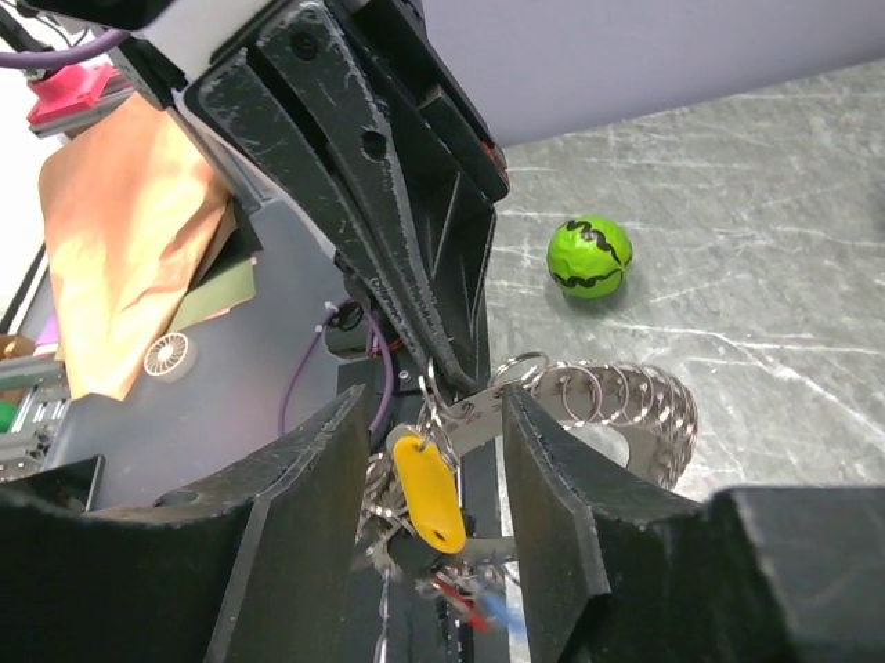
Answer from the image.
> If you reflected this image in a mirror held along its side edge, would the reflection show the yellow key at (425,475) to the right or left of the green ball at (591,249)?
Right.
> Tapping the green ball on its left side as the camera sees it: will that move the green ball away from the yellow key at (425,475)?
Yes.
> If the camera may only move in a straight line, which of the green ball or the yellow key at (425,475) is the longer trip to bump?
The green ball.
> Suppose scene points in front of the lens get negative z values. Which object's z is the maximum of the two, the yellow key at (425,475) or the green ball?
The yellow key.
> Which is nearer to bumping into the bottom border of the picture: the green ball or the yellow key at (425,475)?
The yellow key.
